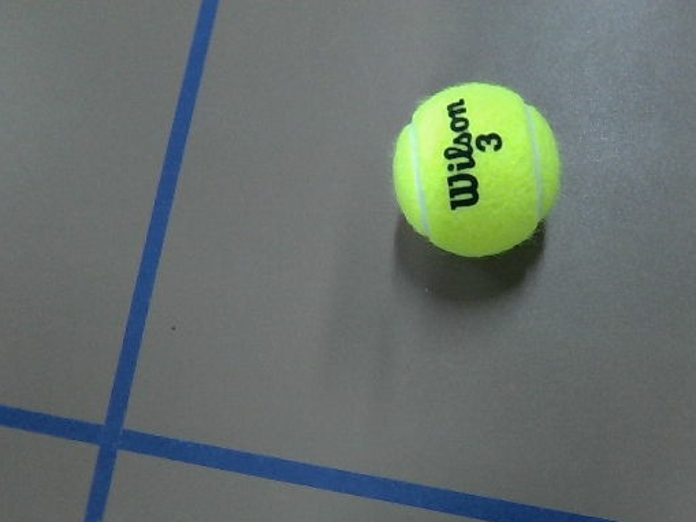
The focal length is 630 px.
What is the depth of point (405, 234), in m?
0.297
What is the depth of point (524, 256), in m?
0.288
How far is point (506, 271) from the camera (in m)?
0.288
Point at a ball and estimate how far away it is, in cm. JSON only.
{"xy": [476, 160], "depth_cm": 23.2}
